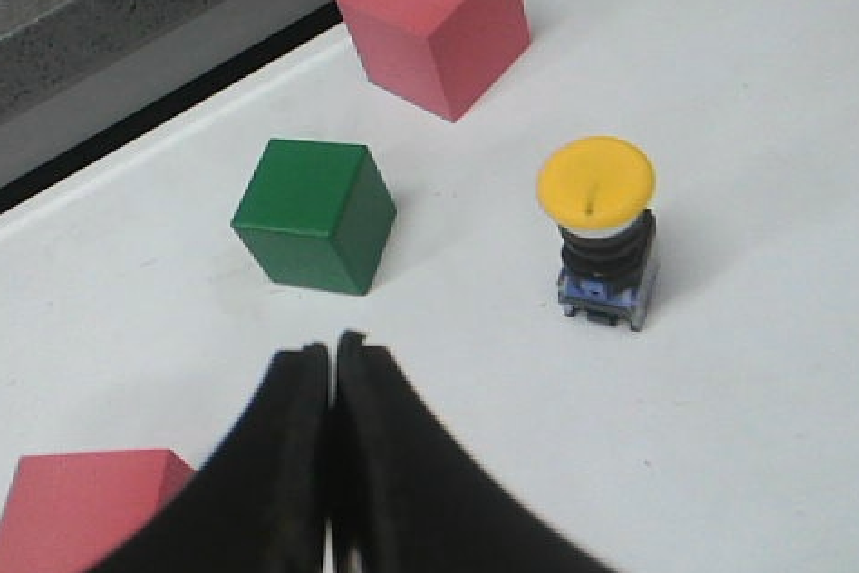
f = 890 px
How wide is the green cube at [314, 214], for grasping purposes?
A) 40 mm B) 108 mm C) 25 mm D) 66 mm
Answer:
D) 66 mm
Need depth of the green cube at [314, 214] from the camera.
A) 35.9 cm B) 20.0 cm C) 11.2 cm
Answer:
A) 35.9 cm
